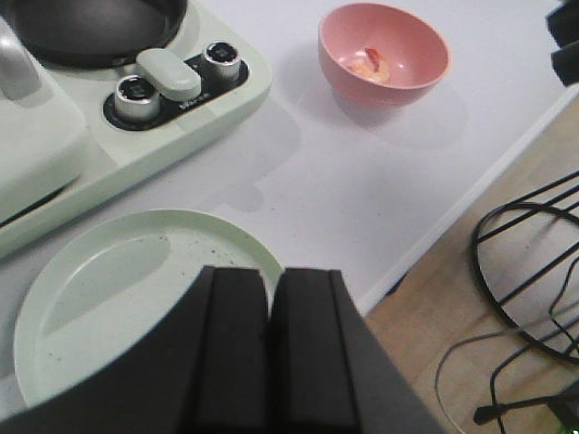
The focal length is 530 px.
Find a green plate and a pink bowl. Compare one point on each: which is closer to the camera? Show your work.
Green plate: at (115, 280), depth ≈ 39.0 cm
Pink bowl: at (415, 52), depth ≈ 58.4 cm
Comparison: 39.0 < 58.4
Closer to the camera: green plate
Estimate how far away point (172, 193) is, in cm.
45.1
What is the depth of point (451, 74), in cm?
62.4
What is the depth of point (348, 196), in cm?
48.4
